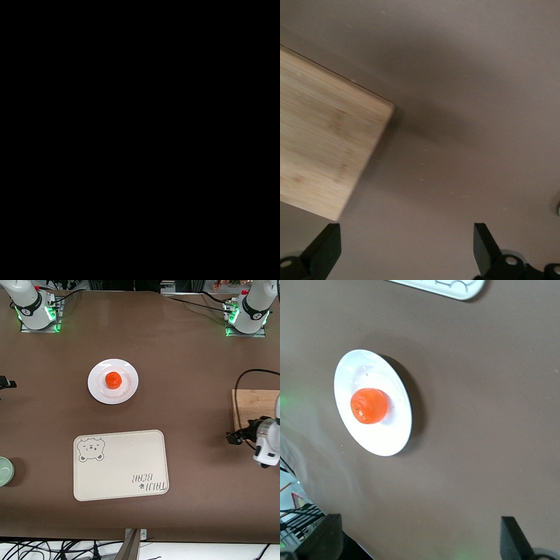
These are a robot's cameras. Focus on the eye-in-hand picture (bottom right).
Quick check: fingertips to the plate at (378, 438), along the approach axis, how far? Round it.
I'd say 43 centimetres.
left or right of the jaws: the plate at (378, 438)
Pretty sure it's left.
